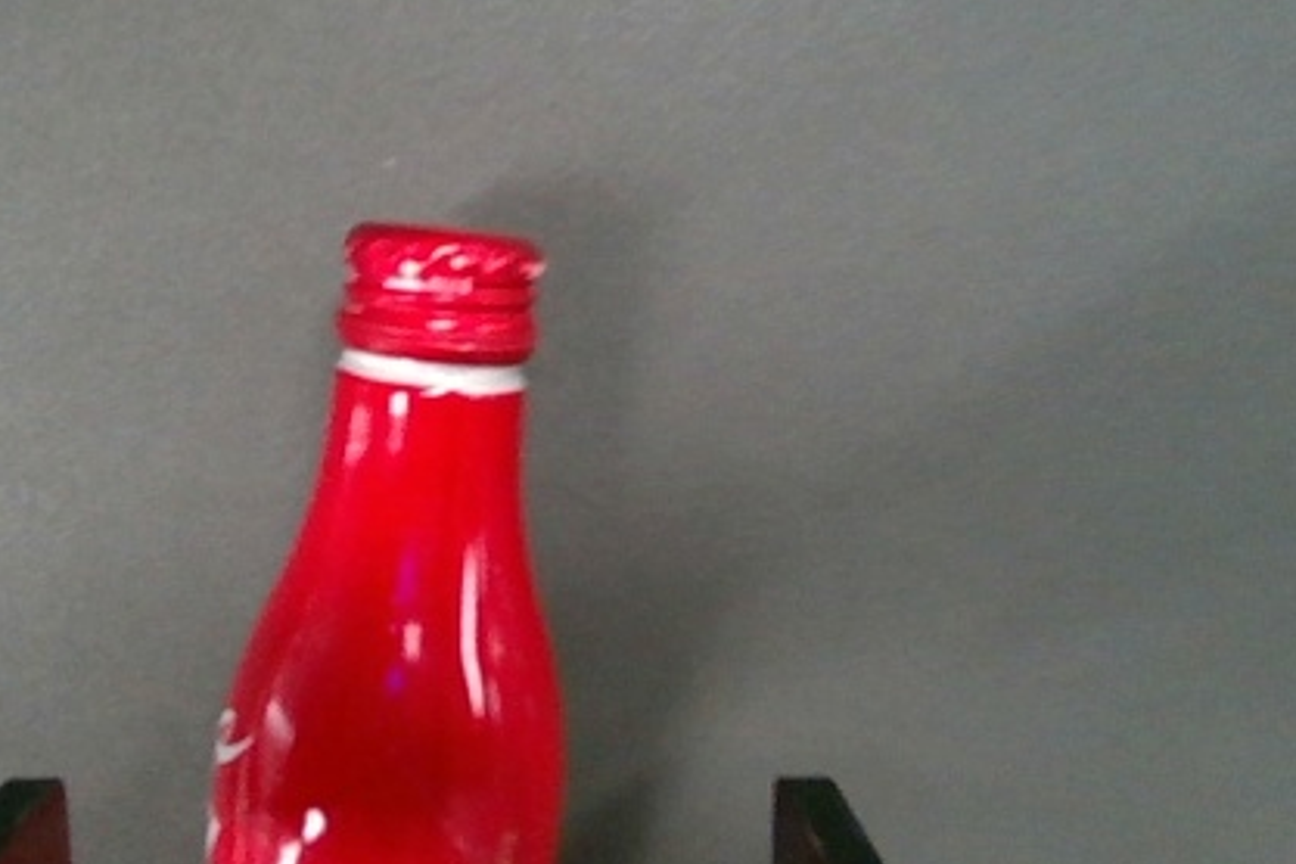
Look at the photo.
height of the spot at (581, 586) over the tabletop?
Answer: 0.0 cm.
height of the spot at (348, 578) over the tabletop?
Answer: 4.1 cm.
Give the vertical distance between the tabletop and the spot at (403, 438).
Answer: 3.9 cm.
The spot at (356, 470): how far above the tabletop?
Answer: 3.7 cm.
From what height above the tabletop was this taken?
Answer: 19.6 cm.
